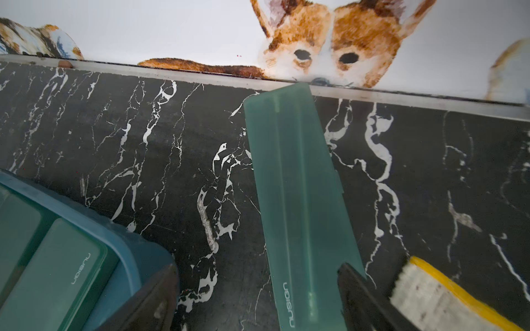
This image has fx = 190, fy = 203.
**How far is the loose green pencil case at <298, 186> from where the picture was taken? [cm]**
That's 16.0 cm.

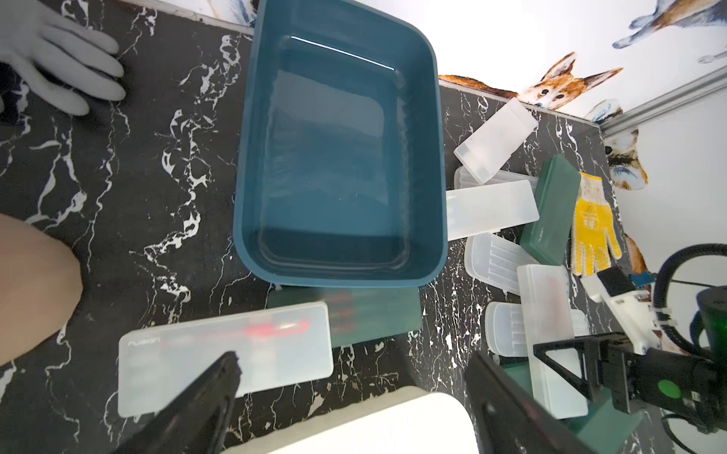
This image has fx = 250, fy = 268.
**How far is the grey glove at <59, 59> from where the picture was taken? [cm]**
That's 26.0 cm.

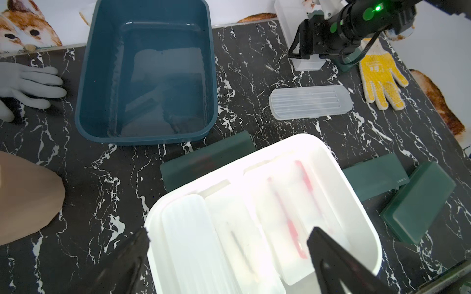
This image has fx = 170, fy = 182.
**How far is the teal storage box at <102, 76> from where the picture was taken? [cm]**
That's 35.2 cm.

